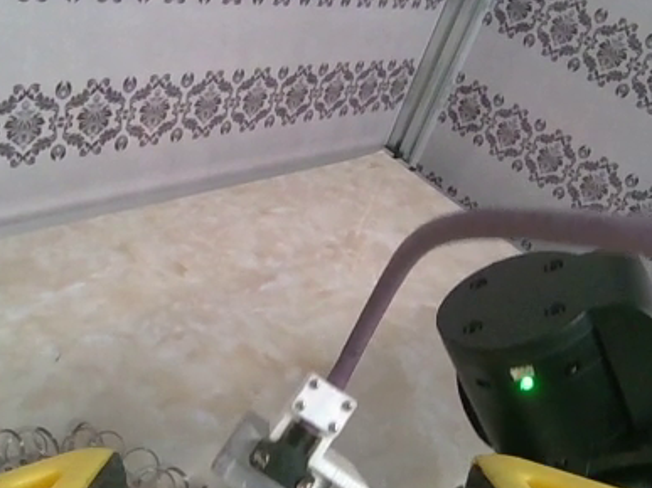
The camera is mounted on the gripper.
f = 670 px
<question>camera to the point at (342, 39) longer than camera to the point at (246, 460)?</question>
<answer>Yes</answer>
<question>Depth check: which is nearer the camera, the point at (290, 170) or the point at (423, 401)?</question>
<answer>That's the point at (423, 401).</answer>
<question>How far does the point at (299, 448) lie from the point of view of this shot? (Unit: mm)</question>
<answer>I'd say 234 millimeters.</answer>
